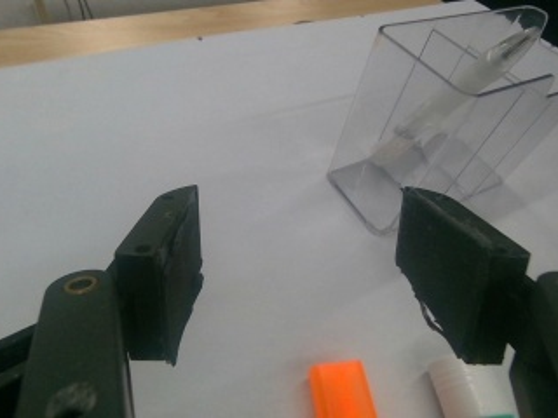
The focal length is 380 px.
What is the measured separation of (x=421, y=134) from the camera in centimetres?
18.0

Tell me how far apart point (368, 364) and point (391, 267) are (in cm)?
6.0

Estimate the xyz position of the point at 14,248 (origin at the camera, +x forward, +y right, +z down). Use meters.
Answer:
(0.189, -0.137, 0.020)

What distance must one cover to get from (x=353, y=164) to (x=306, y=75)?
0.467 ft

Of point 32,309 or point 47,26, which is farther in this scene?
point 47,26

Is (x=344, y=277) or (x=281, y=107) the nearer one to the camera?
(x=344, y=277)

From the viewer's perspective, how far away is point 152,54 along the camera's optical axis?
0.323m

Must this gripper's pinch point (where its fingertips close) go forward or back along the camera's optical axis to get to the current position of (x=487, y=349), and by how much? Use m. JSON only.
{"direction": "back", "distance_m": 0.035}

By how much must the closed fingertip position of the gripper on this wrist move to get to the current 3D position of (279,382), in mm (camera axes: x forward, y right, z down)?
(57, -4, 76)

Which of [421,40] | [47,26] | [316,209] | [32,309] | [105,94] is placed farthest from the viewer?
[47,26]

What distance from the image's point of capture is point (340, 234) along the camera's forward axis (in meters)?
0.230

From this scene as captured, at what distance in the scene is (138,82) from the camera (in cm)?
29.5

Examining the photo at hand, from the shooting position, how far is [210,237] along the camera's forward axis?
0.697ft

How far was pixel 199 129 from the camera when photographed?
27.0 cm

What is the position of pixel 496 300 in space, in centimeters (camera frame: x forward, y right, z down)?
(7.4, 4.1, 1.8)

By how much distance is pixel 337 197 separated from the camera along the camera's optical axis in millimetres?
248

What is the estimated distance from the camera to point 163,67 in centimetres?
31.4

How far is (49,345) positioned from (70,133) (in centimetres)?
23.3

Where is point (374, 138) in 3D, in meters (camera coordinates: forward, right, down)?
(0.208, 0.051, -0.038)

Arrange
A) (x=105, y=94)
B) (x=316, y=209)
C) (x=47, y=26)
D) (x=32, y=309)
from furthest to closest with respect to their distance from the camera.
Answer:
(x=47, y=26)
(x=105, y=94)
(x=316, y=209)
(x=32, y=309)

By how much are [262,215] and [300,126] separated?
0.095m

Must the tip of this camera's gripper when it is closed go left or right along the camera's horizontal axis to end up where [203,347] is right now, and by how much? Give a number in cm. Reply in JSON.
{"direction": "left", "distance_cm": 4.0}

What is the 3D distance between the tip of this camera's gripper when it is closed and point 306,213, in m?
0.124

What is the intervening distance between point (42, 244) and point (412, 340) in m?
0.197

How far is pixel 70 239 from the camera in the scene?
19.7 centimetres

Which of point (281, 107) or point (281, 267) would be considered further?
point (281, 107)

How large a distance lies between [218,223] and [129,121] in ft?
0.362
